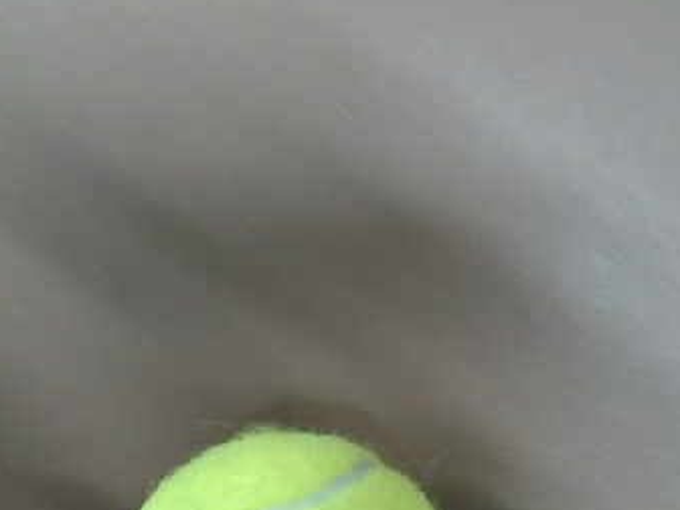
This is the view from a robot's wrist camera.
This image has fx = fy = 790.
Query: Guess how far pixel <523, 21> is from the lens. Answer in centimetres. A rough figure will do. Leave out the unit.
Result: 18
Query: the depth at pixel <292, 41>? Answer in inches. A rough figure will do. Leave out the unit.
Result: 7
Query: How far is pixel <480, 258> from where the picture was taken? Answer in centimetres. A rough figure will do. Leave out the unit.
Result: 18
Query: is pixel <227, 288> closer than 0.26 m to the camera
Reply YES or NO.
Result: YES
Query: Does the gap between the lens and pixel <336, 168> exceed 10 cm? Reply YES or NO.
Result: YES
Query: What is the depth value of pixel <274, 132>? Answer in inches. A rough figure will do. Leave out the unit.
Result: 7
